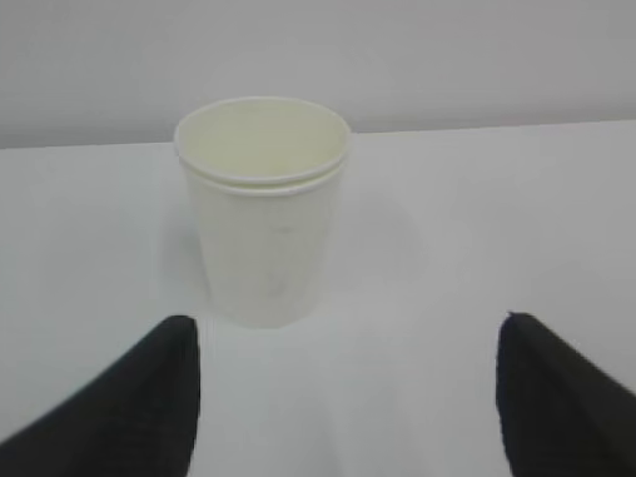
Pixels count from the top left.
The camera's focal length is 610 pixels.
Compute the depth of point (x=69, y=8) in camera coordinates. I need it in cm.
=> 36 centimeters.
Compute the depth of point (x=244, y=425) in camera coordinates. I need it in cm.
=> 24 centimeters.
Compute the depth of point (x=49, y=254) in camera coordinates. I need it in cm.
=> 31 centimeters.
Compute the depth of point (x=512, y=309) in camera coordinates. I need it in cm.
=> 29 centimeters.
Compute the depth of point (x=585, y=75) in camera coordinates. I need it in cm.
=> 45 centimeters.
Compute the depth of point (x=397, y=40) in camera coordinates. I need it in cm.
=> 41 centimeters.
